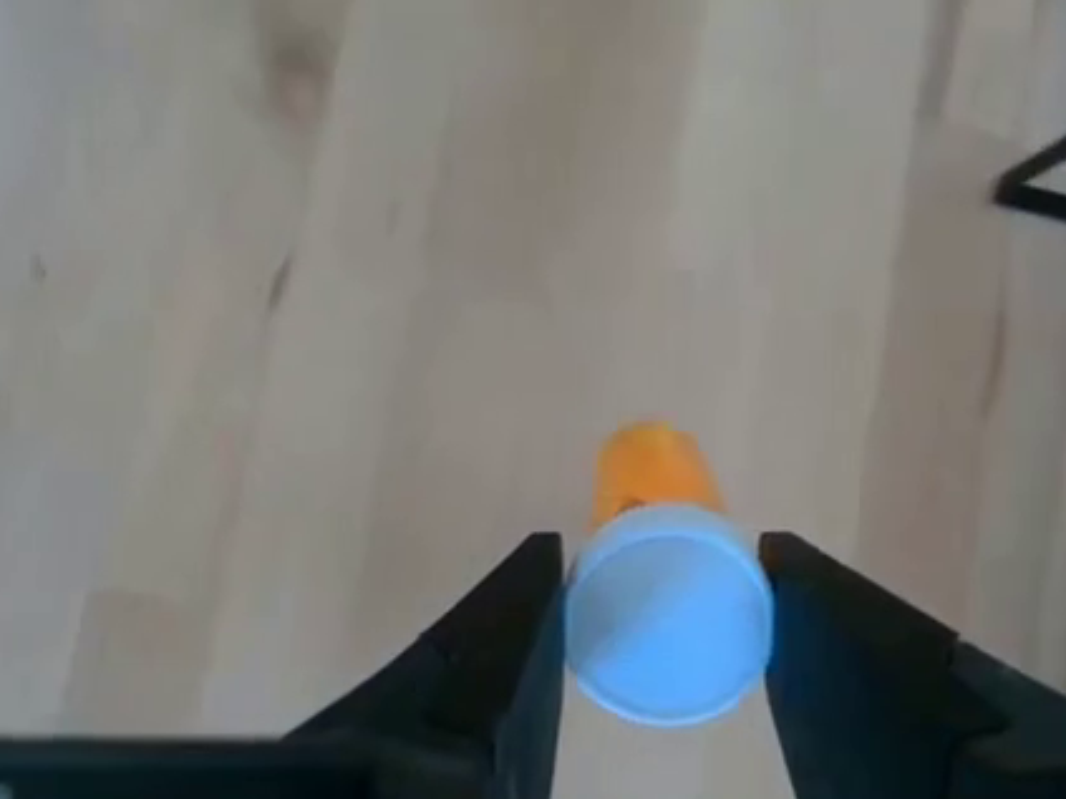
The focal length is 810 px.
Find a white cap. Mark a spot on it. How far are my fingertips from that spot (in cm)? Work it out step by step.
Where the fingertips would meet: at (651, 571), depth ~ 10.9 cm
White cap: at (669, 596), depth ~ 9.2 cm
Forward = object depth - fingertip depth = 9.2 - 10.9 = -1.7 cm
Right of the fingertips ~ 0.0 cm
Down from the fingertips ~ 0.0 cm
Distance = sqrt(forward**2 + right**2 + down**2) = sqrt((-1.7)**2 + 0.0**2 + 0.0**2) = 1.7 cm
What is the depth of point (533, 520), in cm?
30.8
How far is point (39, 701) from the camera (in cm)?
28.7
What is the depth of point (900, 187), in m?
0.333
